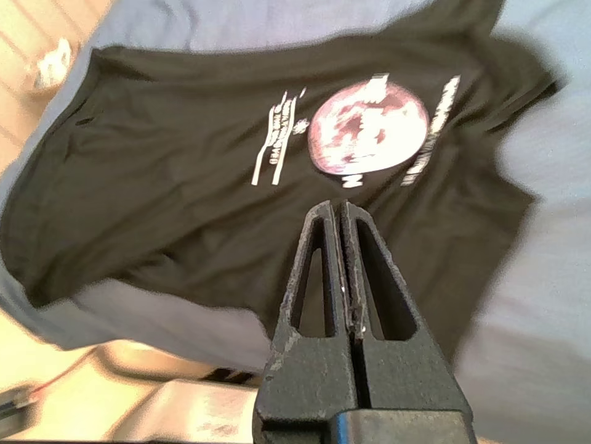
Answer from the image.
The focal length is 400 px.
Please give distance of the garment at (184, 179) from the point at (227, 82).
=> 159mm
Distance of the point at (28, 23) relative to the point at (439, 259)?
=> 1624mm
Distance of the point at (36, 354) relative to the point at (106, 254)?
=> 1088mm
Tell me whether the garment at (184, 179) is closer to the camera than the point at (28, 23). Return a boolean.
=> true
